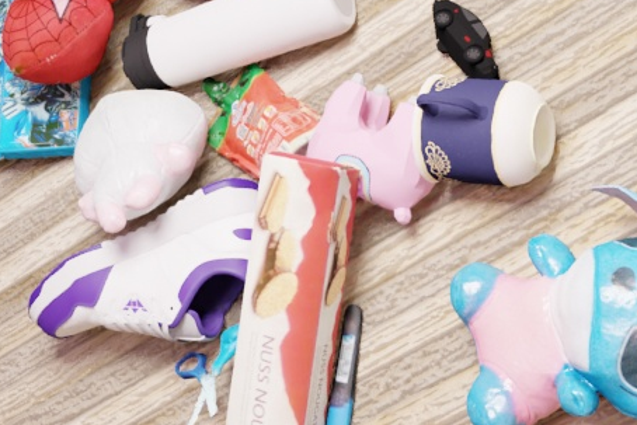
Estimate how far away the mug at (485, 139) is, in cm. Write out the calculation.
Edge pixels: (418, 131), (555, 131)
Physical size ≈ 10.5 cm
Apparent size = 555 - 418 = 137 px
Focal length ≈ 1290 px
Depth = focal length × physical size / apparent size = 1290 × 10.5 / 137 = 98.9 cm
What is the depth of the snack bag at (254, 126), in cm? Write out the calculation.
Edge pixels: (206, 79), (298, 152)
Physical size ≈ 10.6 cm
Apparent size = √((298 - 206)² + (152 - 79)²) = 117 px
Depth = focal length × physical size / apparent size = 1290 × 10.6 / 117 = 116.9 cm
